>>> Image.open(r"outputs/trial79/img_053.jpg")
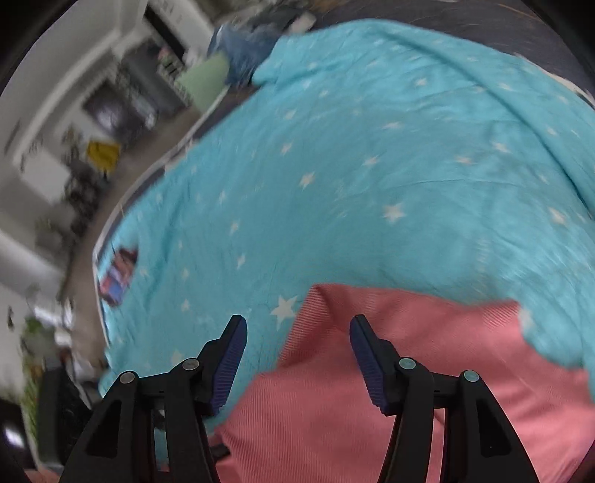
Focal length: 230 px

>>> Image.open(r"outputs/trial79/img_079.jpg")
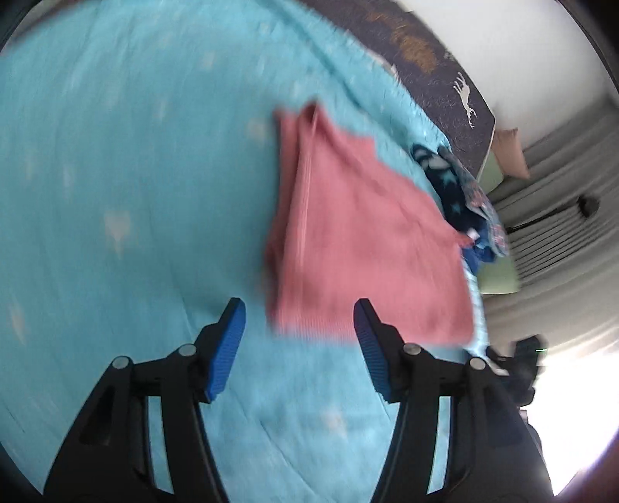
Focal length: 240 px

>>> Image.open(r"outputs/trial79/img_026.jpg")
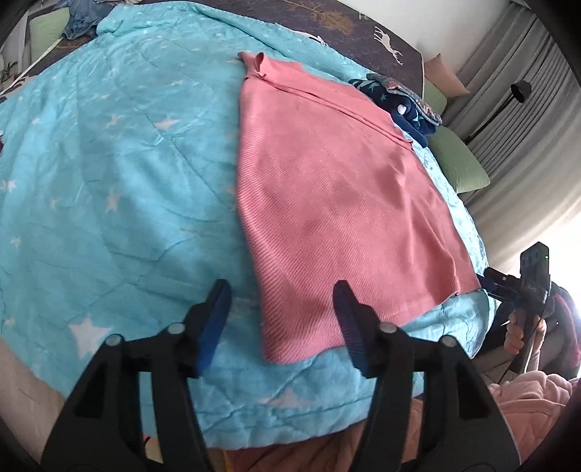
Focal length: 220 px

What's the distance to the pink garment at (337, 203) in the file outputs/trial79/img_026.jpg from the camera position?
175 mm.

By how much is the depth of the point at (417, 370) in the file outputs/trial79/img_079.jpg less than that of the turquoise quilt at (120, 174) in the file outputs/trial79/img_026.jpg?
67 mm.

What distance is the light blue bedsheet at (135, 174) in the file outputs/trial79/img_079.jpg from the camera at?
127 mm.

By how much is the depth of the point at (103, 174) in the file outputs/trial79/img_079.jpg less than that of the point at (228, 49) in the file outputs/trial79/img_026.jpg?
254 mm.

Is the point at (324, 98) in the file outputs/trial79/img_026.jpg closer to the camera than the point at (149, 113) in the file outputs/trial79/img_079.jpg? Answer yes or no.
No.

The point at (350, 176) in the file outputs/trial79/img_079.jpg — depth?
203 mm.

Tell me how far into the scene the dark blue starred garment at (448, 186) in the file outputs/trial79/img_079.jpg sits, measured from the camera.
445 mm.

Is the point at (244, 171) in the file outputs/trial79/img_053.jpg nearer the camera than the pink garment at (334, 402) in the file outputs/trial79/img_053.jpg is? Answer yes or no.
No.

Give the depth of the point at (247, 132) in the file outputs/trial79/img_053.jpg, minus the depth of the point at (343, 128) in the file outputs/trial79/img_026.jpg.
170 mm.

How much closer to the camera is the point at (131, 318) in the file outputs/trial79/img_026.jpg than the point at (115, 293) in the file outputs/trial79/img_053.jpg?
353 mm.

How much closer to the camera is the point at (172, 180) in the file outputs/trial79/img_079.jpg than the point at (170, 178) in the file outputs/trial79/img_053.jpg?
430 mm.

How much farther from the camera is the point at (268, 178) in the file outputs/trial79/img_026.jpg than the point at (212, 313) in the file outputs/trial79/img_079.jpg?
47 mm.

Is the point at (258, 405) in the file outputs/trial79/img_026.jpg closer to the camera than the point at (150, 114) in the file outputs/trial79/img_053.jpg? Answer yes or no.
Yes.

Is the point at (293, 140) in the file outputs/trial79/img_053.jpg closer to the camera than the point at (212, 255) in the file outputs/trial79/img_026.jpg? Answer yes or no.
No.

